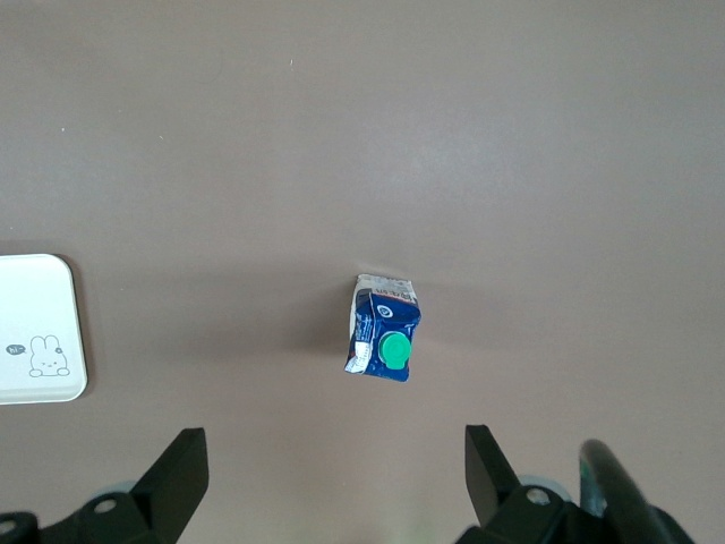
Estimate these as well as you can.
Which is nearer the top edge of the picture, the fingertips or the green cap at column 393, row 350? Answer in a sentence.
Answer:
The green cap at column 393, row 350 is nearer the top of the picture than the fingertips.
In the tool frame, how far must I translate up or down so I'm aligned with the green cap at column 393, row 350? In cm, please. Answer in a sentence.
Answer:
The gripper's vertical error to the green cap at column 393, row 350, expressed in its own frame, is 4.6 centimeters down.
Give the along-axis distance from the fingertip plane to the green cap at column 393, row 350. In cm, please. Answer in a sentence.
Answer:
The gripper's remaining advance to be level with the green cap at column 393, row 350 is 26.1 centimeters.
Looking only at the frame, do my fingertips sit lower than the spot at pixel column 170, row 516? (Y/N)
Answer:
N.
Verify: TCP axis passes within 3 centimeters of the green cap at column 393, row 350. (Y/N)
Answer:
N
